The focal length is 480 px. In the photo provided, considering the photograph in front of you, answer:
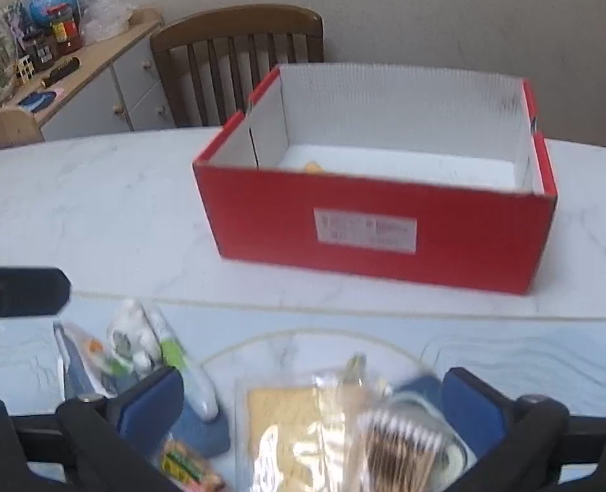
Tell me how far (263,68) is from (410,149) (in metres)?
0.796

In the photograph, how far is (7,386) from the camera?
0.369 metres

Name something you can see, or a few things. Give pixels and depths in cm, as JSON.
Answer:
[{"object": "small green-and-pink pack", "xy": [191, 471], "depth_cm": 28.1}, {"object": "red open shoebox", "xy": [390, 235], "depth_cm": 37.0}, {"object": "cluttered sideboard", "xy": [102, 75], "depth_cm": 94.5}]

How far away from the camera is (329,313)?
1.288 ft

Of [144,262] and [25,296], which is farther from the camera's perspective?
[144,262]

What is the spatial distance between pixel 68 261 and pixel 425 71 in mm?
444

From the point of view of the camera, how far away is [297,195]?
1.211 feet

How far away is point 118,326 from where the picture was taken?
0.363 meters

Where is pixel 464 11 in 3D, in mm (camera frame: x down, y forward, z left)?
(-605, 1062, -407)

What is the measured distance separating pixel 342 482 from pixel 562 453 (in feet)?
0.695

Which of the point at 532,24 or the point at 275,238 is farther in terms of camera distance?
the point at 532,24

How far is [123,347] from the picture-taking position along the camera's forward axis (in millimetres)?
365

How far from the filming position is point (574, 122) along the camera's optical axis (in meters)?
1.211

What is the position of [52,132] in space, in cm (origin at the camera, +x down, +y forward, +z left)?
(-21.6, 79.1, 47.1)

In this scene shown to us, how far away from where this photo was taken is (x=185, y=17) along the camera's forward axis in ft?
3.675

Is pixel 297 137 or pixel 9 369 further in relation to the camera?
pixel 297 137

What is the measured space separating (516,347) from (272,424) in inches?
7.71

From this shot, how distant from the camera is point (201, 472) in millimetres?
281
